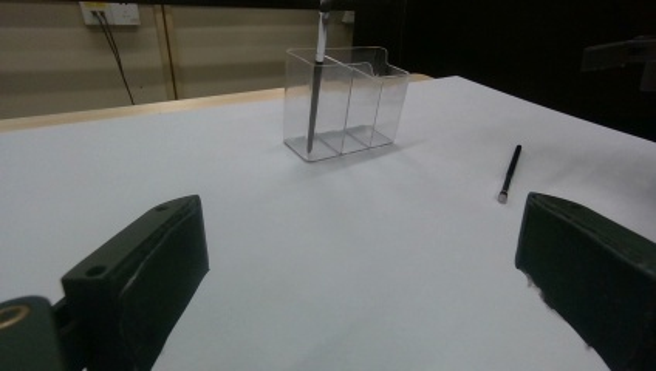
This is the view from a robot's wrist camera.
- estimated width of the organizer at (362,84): 13.4 cm
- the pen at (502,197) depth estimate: 32.6 cm
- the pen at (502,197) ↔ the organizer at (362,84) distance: 17.6 cm
